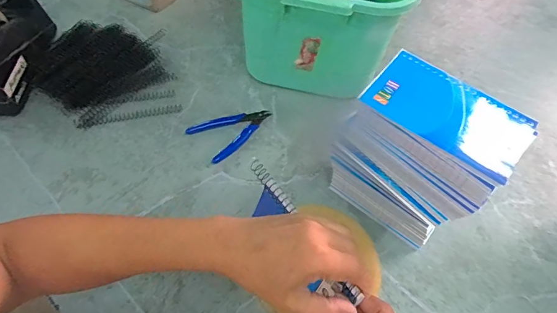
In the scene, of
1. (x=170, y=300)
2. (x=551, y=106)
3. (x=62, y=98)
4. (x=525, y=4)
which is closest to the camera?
(x=170, y=300)

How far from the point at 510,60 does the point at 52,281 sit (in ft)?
2.471

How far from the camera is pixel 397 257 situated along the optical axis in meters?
0.458

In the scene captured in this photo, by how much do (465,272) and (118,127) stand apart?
50.6 centimetres

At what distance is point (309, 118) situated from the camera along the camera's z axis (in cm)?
57.0

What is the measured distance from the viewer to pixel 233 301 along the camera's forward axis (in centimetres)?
42.2

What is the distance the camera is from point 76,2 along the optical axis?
726mm

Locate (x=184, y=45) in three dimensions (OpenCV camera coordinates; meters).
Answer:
(-0.166, -0.197, 0.632)

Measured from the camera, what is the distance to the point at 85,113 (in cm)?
54.8

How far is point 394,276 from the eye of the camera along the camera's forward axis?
1.464ft

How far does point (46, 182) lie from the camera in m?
0.497

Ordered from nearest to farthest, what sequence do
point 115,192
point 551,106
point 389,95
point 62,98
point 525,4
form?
point 389,95 → point 115,192 → point 62,98 → point 551,106 → point 525,4

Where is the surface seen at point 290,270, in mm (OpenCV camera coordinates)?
(8, 83, 272)

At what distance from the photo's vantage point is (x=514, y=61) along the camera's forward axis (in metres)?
0.665

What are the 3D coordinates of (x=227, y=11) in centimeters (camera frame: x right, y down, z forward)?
(-10.0, -28.4, 69.9)

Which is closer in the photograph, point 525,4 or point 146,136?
point 146,136

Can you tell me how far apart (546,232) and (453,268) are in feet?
0.461

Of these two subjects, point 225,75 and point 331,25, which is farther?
point 225,75

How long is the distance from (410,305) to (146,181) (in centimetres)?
36.4

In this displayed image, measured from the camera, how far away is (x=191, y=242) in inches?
11.71

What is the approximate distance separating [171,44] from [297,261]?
49.7 cm

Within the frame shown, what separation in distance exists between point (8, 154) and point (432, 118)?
1.871ft

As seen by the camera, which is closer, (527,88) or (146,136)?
(146,136)
